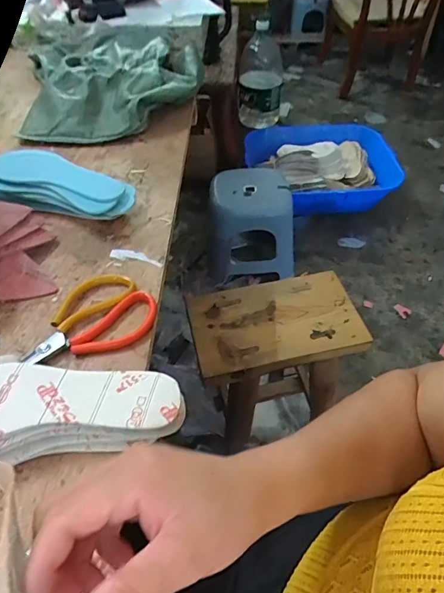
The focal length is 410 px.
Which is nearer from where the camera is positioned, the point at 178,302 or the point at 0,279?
the point at 0,279

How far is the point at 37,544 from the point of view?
181 millimetres

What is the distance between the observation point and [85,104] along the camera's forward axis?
2.459 ft

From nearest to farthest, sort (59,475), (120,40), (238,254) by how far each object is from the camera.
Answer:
(59,475) < (120,40) < (238,254)

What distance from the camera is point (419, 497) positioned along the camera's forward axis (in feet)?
0.717

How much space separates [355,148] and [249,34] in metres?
0.837

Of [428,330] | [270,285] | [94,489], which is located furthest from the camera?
[428,330]

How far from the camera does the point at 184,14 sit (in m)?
1.026

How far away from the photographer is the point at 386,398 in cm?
33.4

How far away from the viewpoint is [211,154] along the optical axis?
66.12 inches

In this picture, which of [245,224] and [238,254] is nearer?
[245,224]

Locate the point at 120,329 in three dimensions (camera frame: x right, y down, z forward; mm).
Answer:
(-111, 37, 452)

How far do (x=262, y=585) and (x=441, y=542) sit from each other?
0.806 ft

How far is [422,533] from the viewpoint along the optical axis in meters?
0.199

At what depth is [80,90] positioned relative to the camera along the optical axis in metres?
0.759

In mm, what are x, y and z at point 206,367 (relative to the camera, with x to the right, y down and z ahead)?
(-27, 126, 723)

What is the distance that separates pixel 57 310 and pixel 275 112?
2.024 m

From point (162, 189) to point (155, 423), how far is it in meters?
0.389

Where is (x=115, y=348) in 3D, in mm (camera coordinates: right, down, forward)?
(-113, 56, 437)

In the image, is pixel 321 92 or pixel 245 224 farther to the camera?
pixel 321 92

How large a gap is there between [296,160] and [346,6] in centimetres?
131.5

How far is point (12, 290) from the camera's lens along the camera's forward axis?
48.9 cm

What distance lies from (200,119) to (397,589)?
162.9 cm
